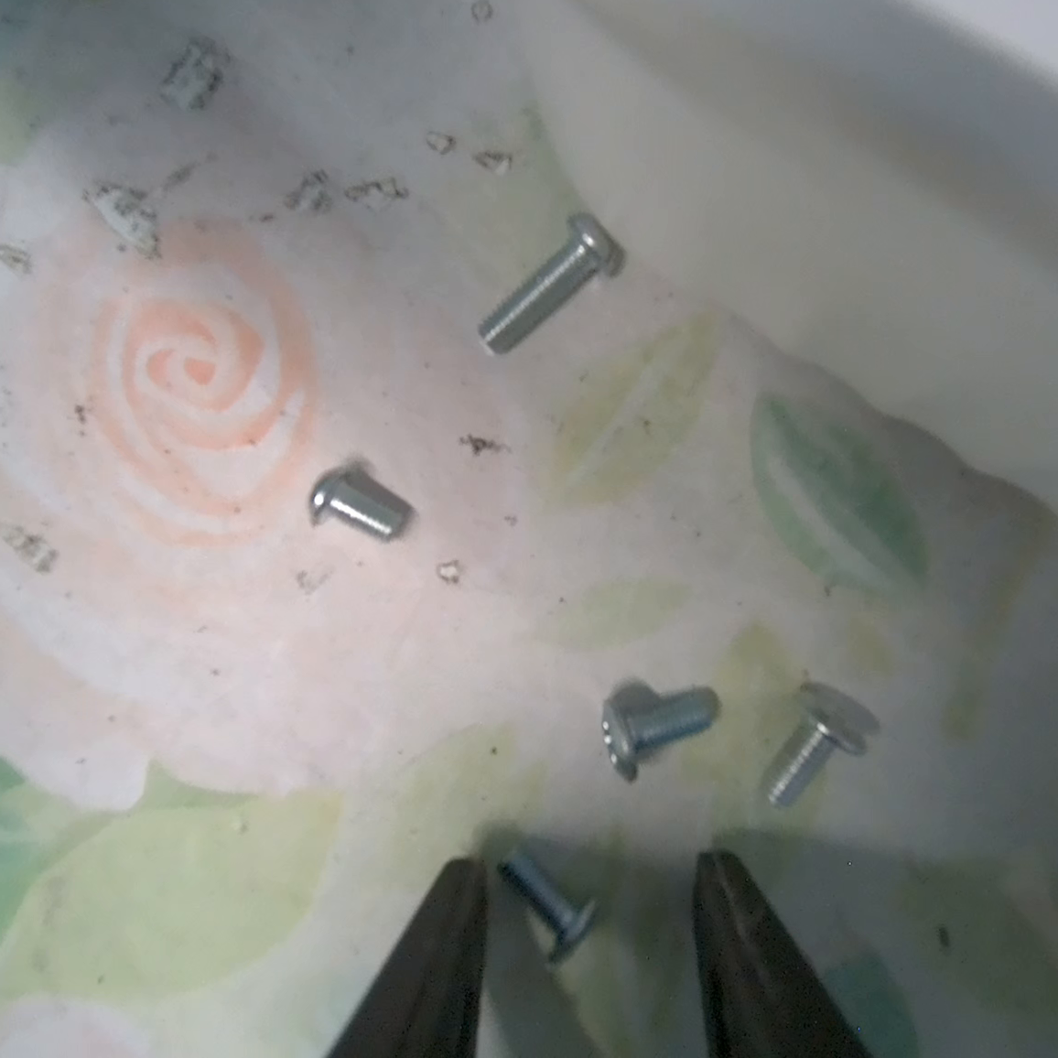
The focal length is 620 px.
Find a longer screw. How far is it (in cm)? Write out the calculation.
Pixel: (593, 254)
Edge pixels: (503, 353), (605, 231)
Size in pixels = sqrt((605 - 503)^2 + (353 - 231)^2) = 159 px
True size: about 2.5 cm
Distance from the camera = focal length * true size / size in pixels = 620 * 2.5 / 159 = 9.7 cm
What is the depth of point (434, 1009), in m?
0.066
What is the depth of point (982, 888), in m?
0.096
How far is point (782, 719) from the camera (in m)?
0.098
